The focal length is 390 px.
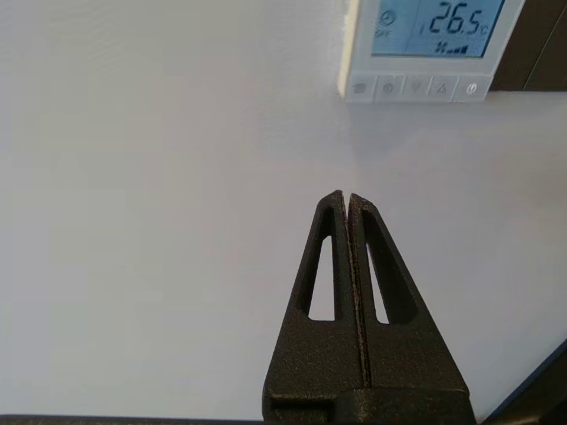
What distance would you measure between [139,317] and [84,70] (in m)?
0.193

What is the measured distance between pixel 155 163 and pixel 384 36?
0.143 m

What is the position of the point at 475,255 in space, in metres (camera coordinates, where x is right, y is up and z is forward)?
(0.179, -0.040, 0.342)

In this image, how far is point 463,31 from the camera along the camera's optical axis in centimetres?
18.9

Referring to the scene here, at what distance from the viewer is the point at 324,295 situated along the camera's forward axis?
0.328 metres

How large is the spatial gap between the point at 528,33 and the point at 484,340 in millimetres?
386

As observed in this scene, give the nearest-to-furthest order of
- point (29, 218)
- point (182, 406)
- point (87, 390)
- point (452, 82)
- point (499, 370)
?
point (452, 82) → point (29, 218) → point (87, 390) → point (182, 406) → point (499, 370)

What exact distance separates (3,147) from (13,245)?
0.227ft

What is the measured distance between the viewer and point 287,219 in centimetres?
27.7

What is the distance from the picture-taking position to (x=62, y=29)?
6.91 inches

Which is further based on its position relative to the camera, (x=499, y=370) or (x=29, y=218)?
(x=499, y=370)

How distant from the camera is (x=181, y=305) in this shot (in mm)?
310

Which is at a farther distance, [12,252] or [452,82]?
[12,252]

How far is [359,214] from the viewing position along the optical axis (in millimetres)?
110

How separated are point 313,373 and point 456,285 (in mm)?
343

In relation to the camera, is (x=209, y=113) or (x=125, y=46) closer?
(x=125, y=46)

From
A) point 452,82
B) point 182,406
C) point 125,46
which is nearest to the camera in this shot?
point 125,46

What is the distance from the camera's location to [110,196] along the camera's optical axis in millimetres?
235

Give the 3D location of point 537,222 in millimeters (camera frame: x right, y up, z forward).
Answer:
(229, -9, 326)

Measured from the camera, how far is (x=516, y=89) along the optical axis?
22.1 cm

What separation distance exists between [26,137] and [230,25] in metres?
0.117

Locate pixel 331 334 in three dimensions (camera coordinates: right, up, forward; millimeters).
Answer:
(10, -26, 80)

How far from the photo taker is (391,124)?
0.780ft
